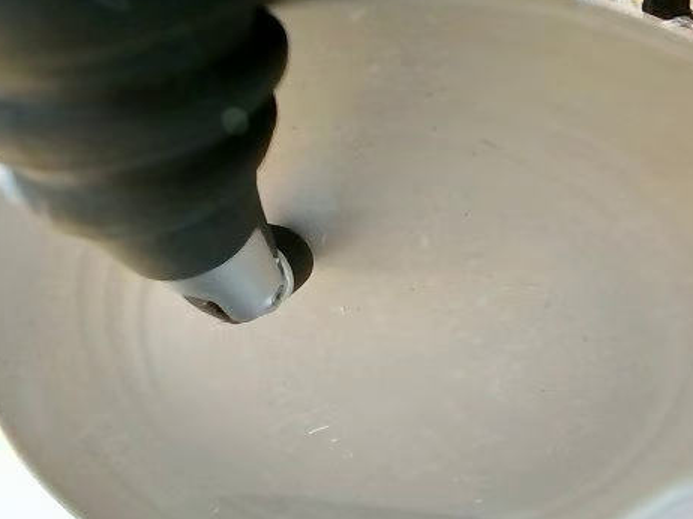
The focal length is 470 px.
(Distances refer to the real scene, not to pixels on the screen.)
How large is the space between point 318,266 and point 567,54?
74 mm

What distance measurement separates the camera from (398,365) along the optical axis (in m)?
0.14

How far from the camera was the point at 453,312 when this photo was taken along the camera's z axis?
0.14 metres

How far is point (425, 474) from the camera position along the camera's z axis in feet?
0.52

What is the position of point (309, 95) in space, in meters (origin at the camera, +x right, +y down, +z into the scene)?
(-0.007, -0.032, 0.095)

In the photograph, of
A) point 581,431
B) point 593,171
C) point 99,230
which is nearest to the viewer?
point 99,230

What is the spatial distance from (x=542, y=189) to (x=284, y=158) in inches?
2.29

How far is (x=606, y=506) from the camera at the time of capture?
0.469 ft

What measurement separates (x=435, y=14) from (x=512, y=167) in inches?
1.58

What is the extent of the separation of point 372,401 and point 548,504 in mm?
65

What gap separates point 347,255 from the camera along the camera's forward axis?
4.99 inches

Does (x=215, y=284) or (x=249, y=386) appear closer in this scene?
(x=215, y=284)

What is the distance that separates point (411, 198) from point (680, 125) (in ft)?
0.17

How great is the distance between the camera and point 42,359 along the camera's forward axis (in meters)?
0.12

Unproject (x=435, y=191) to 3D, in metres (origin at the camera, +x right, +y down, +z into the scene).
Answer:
(0.021, -0.016, 0.113)

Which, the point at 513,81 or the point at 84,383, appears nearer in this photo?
the point at 513,81

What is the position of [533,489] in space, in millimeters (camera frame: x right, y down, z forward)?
(60, 74, 152)

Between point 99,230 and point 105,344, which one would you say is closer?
point 99,230

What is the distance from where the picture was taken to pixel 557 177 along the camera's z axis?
105 millimetres

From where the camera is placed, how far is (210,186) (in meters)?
0.07

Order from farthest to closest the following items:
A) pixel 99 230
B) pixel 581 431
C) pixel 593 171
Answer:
pixel 581 431
pixel 593 171
pixel 99 230

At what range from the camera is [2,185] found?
9.7 centimetres
